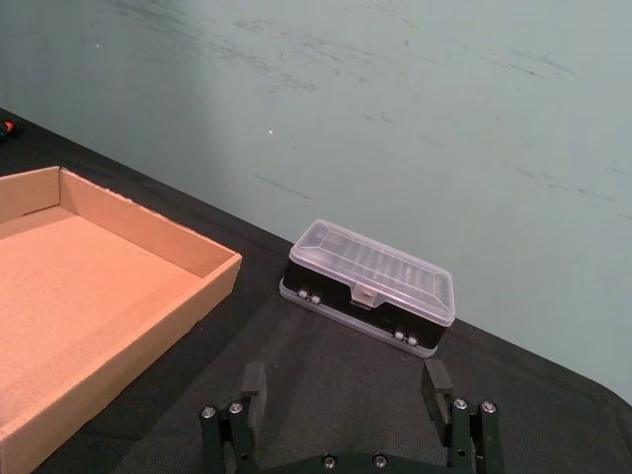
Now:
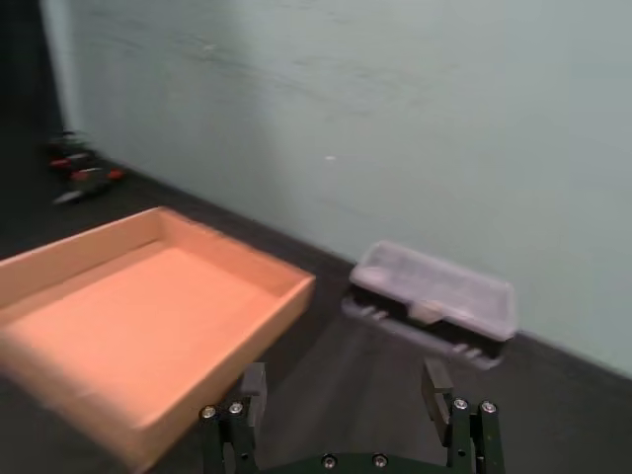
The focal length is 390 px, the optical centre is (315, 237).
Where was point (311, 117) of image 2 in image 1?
[250, 86]
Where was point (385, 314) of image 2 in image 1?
[319, 300]
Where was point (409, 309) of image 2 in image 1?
[352, 291]
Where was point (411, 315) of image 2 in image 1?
[354, 297]
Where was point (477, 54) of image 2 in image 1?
[426, 34]
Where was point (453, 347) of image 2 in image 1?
[394, 333]
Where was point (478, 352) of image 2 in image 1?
[419, 338]
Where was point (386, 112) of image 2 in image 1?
[331, 87]
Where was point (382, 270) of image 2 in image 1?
[323, 249]
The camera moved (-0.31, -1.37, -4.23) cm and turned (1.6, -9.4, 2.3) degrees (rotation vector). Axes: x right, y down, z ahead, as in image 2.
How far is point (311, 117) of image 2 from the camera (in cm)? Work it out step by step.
In image 1: (250, 86)
Lens distortion: small
Without the rotation = (250, 86) rotated by (-1.6, 9.4, -2.3) degrees = (309, 102)
Disparity in y = 102 - 117 = -15 px
Pixels from centre = 102 - 237 = -135 px
Depth = (focal length * move down - pixels from centre * move ahead) / disparity = (390 * (-1.37) - (-135) * (-4.23)) / (-15) = (-534.3 - 571.05) / (-15) = -1105.35 / (-15) = 73.7 cm
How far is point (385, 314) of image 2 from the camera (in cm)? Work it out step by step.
In image 1: (319, 300)
Lens distortion: small
Without the rotation = (319, 300) rotated by (-1.6, 9.4, -2.3) degrees = (387, 311)
Disparity in y = 311 - 314 = -3 px, too small to triangulate
Depth ~ 38.5 cm
